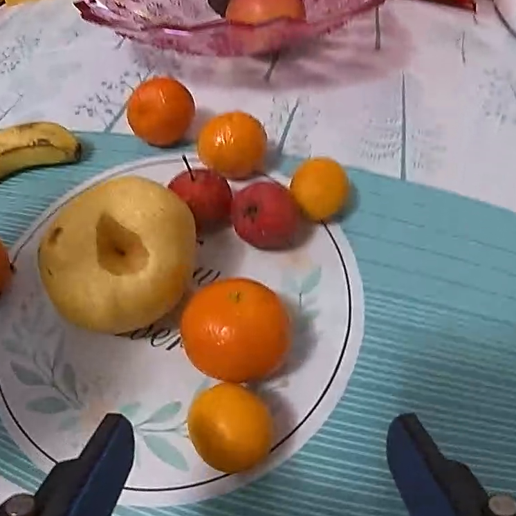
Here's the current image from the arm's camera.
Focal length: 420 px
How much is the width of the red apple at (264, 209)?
roughly 0.033 m
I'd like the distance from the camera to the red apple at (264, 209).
Its depth is about 0.197 m.
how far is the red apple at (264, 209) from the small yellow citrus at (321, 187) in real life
They're about 0.035 m apart.
